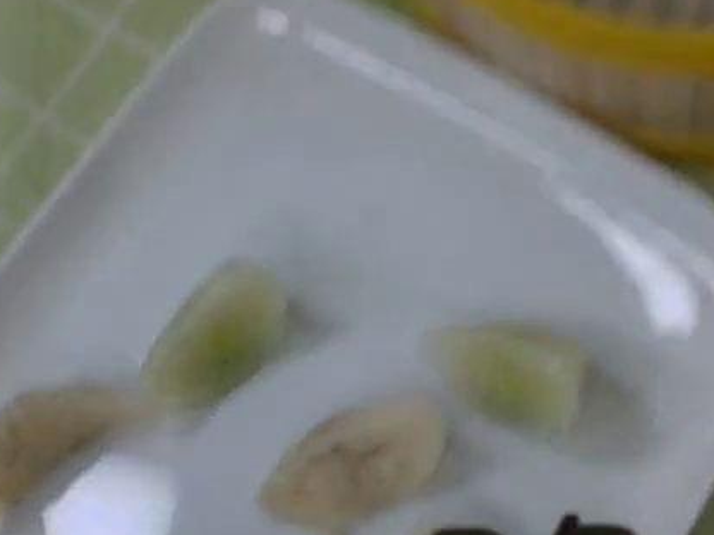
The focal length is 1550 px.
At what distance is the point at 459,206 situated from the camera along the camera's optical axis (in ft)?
1.698

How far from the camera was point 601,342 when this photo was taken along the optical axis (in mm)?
492

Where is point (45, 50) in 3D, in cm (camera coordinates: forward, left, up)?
(57.5, 11.3, 7.9)

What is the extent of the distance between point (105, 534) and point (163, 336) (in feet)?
0.214

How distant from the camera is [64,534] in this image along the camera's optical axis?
0.504 m

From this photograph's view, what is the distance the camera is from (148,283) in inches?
20.86

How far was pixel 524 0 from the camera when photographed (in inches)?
18.48

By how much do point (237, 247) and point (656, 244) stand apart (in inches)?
5.53

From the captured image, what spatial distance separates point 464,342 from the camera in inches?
19.54

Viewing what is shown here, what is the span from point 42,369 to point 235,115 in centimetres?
10.8

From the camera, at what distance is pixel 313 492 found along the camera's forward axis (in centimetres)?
47.5

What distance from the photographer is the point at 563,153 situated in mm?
507

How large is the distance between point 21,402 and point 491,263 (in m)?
0.156

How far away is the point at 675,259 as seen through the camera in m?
0.490

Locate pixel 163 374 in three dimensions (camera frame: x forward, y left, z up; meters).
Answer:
(0.507, 0.062, -0.034)

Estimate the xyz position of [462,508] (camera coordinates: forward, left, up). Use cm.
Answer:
(48.3, -3.3, -7.5)

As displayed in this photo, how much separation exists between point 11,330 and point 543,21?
0.669 feet

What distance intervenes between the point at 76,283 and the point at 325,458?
116mm
